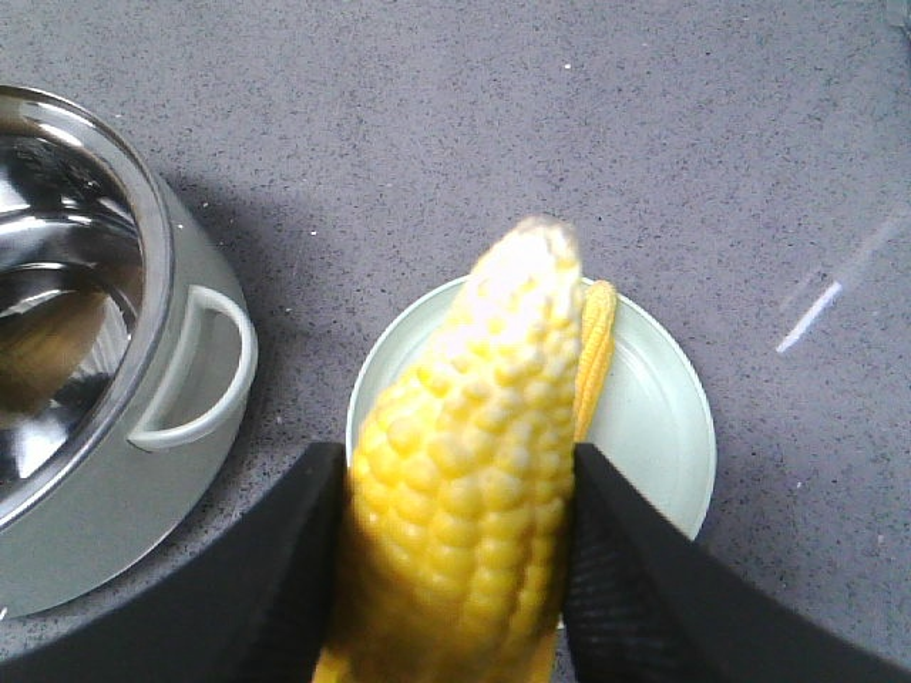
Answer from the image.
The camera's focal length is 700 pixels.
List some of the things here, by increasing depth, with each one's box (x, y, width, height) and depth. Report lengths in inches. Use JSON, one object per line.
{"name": "gray metal pot", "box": [0, 87, 258, 531], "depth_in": 11.7}
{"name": "light green plate", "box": [346, 277, 370, 261], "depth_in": 15.0}

